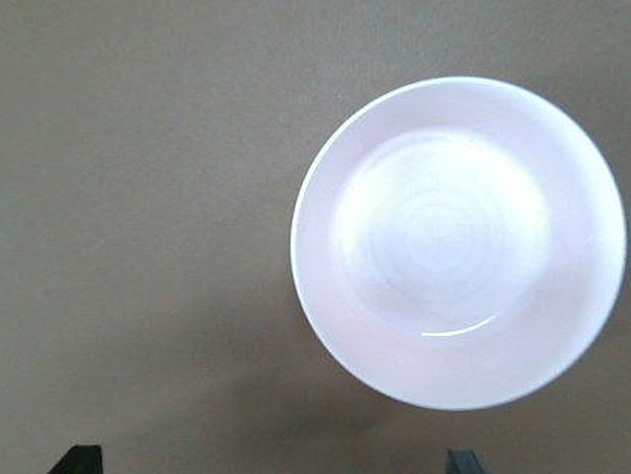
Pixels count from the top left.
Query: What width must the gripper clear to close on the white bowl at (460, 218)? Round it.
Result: 12 centimeters
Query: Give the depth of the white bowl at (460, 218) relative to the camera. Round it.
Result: 25 centimeters
